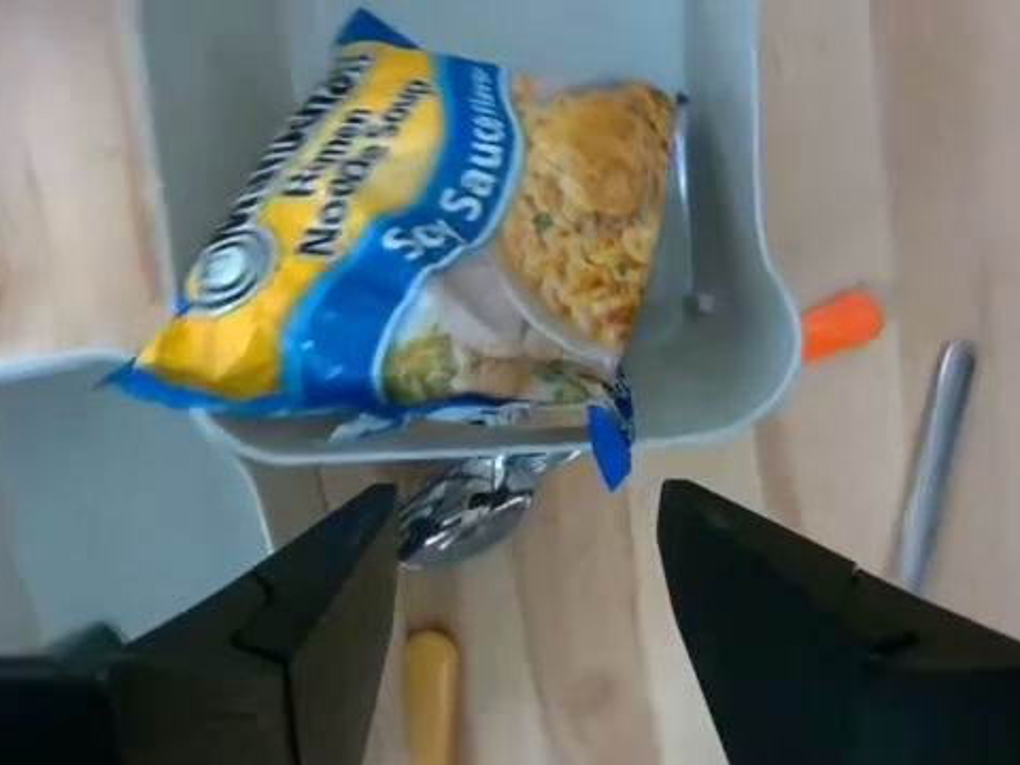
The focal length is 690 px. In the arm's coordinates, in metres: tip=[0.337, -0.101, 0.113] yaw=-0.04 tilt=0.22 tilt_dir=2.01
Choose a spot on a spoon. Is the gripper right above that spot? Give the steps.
Spoon: pixel (472, 500)
Going straight down, the gripper lands at: (533, 446)
Gap right in the picture ≈ -0.020 m
Gap up in the picture ≈ -0.034 m
Picture right, in the arm's axes = (cos(yaw), sin(yaw)) = (cos(-0.04), sin(-0.04)) = (0.999, -0.040)
Picture up, in the arm's axes = (-sin(yaw), cos(yaw)) = (0.040, 0.999)
Move = gap right × picture right + gap up × picture up = -0.020 × (0.999, -0.040) + (-0.034) × (0.040, 0.999) = (-0.021, -0.033) m
Goal = tip + move = (0.337, -0.101) + (-0.021, -0.033) = (0.316, -0.134) m
Length of the move = √((-0.021)² + (-0.033)²) = 0.039 m
Lined up (within 0.02 m)? 0.039 ≥ 0.02, so no
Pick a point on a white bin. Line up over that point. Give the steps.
White bin: pixel (740, 338)
Going straight down, the gripper lands at: (533, 446)
Gap right in the picture ≈ 0.053 m
Gap up in the picture ≈ 0.021 m
Picture right, in the arm's axes = (cos(yaw), sin(yaw)) = (cos(-0.04), sin(-0.04)) = (0.999, -0.040)
Picture up, in the arm's axes = (-sin(yaw), cos(yaw)) = (0.040, 0.999)
Move = gap right × picture right + gap up × picture up = 0.053 × (0.999, -0.040) + 0.021 × (0.040, 0.999) = (0.054, 0.019) m
Goal = tip + move = (0.337, -0.101) + (0.054, 0.019) = (0.391, -0.082) m
Length of the move = √(0.054² + 0.019²) = 0.057 m
Lined up before moving (within 0.02 m)? 0.057 ≥ 0.02, so no
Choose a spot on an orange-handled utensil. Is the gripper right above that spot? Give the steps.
Orange-handled utensil: pixel (842, 321)
Going straight down, the gripper lands at: (533, 446)
Gap right in the picture ≈ 0.095 m
Gap up in the picture ≈ 0.023 m
Picture right, in the arm's axes = (cos(yaw), sin(yaw)) = (cos(-0.04), sin(-0.04)) = (0.999, -0.040)
Picture up, in the arm's axes = (-sin(yaw), cos(yaw)) = (0.040, 0.999)
Move = gap right × picture right + gap up × picture up = 0.095 × (0.999, -0.040) + 0.023 × (0.040, 0.999) = (0.096, 0.019) m
Goal = tip + move = (0.337, -0.101) + (0.096, 0.019) = (0.433, -0.082) m
Length of the move = √(0.096² + 0.019²) = 0.098 m
Lined up (within 0.02 m)? 0.098 ≥ 0.02, so no
